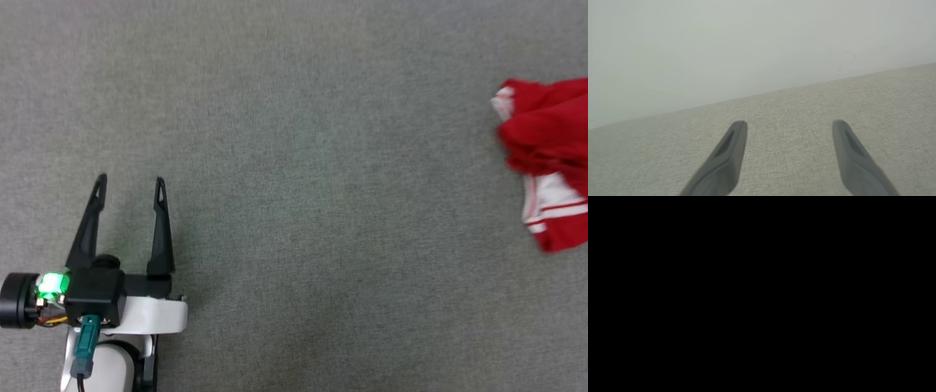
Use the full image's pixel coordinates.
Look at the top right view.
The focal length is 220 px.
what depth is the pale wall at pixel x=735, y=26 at 48.9 centimetres
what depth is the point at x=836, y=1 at 46.7 centimetres
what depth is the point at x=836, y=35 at 49.9 centimetres
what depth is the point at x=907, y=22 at 48.4 centimetres
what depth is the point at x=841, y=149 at 8.5 centimetres
